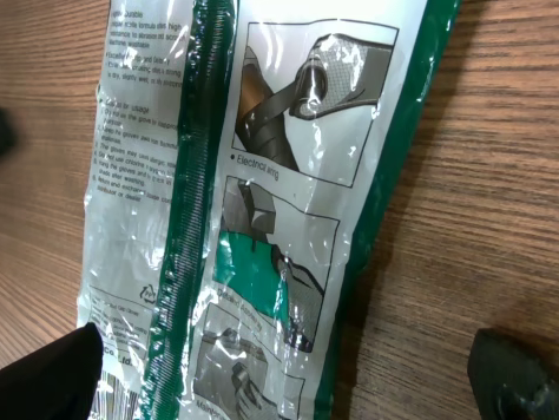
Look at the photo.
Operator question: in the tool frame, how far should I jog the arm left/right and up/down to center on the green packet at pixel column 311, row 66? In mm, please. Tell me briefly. Shift 7 millimeters to the right and 63 millimeters up.
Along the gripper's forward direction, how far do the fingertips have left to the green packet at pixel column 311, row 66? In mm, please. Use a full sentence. The forward distance from the fingertips along the gripper's axis to the green packet at pixel column 311, row 66 is 34 millimeters.
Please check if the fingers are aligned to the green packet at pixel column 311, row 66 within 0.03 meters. no
